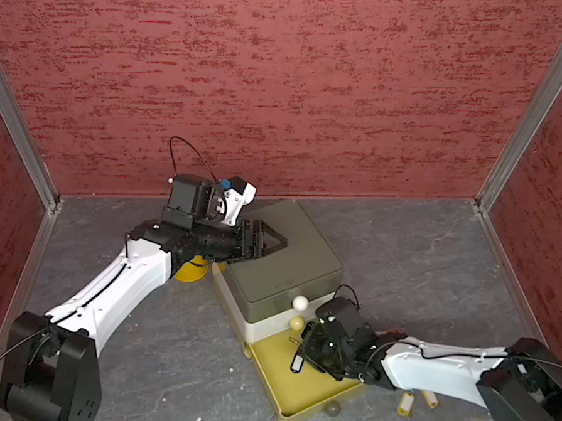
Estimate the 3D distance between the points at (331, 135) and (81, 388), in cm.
85.0
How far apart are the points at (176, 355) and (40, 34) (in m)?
0.712
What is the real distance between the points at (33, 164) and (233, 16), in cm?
62.3
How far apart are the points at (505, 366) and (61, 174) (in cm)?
110.0
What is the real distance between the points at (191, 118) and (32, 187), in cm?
47.6
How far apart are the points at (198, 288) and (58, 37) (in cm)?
60.2
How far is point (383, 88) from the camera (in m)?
1.007
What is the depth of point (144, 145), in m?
1.138
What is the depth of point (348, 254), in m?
1.123
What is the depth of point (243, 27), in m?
0.904
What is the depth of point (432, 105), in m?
1.046
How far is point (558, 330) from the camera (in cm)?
98.3
